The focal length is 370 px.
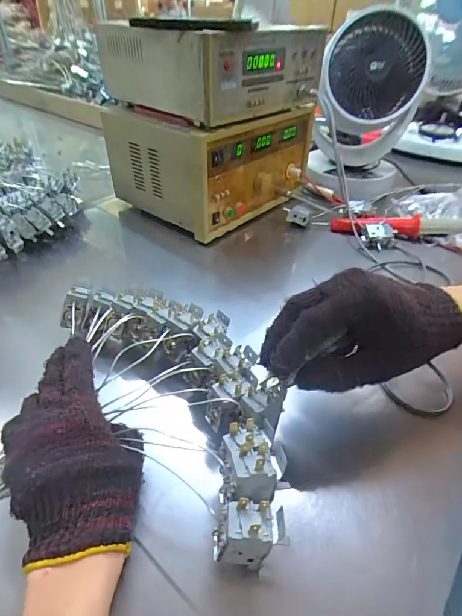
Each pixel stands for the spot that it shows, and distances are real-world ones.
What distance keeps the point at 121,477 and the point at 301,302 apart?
19.0 centimetres

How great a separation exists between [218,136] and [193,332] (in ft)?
1.061

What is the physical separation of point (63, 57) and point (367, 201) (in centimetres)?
122.7

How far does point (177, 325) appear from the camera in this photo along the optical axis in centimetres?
37.7

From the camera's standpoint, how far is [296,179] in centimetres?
77.0

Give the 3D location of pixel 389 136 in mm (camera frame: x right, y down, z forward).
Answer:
(344, -371, 799)

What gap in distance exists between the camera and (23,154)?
0.725 m

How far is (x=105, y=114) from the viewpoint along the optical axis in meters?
0.606

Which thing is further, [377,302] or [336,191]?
[336,191]

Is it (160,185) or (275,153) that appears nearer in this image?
(160,185)

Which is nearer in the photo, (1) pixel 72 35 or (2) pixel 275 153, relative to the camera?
(2) pixel 275 153

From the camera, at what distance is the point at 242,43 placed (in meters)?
0.486

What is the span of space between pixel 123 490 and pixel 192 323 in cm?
16.4

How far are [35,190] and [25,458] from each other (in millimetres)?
504

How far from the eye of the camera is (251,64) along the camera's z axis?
21.01 inches

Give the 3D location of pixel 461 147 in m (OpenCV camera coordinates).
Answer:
(0.605, -0.423, 0.972)

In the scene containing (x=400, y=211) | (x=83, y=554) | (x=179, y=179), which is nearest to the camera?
(x=83, y=554)

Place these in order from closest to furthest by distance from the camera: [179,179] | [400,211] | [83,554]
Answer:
1. [83,554]
2. [179,179]
3. [400,211]

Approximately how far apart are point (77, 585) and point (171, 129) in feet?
1.796

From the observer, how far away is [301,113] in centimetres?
68.3

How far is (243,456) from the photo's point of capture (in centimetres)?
26.6

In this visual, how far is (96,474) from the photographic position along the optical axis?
25.9cm

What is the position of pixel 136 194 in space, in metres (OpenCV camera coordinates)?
(-0.173, -0.207, 0.674)
